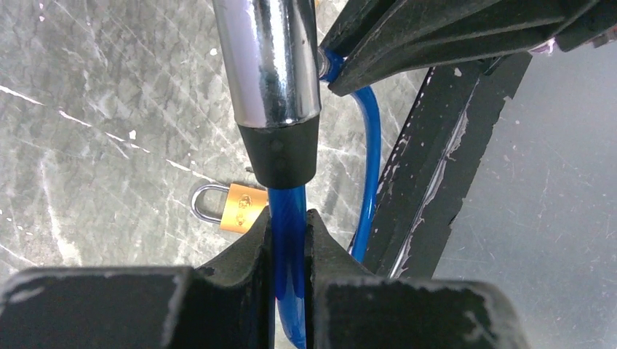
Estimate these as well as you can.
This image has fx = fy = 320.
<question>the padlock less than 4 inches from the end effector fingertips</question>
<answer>No</answer>
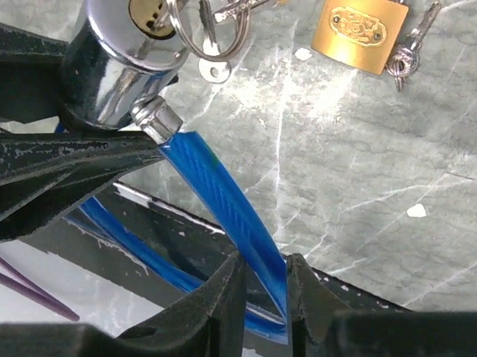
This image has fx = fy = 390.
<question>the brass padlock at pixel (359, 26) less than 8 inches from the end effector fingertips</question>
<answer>Yes</answer>
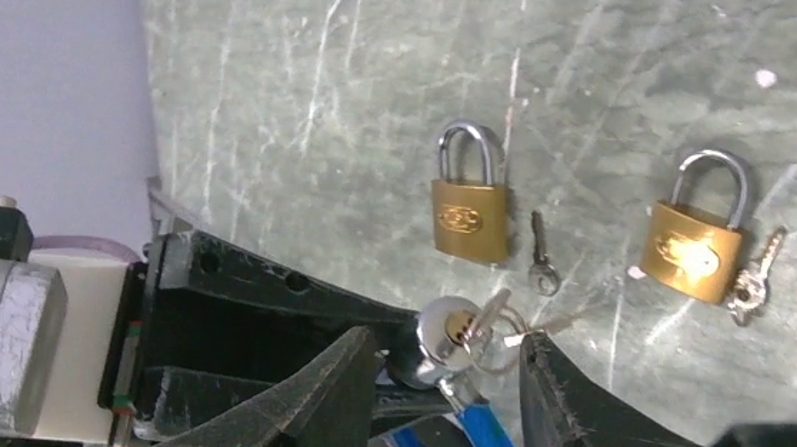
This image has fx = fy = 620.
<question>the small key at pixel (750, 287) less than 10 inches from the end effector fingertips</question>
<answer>Yes</answer>
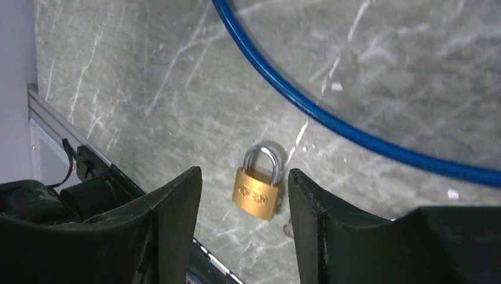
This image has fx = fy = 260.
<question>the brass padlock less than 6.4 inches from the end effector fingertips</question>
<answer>Yes</answer>
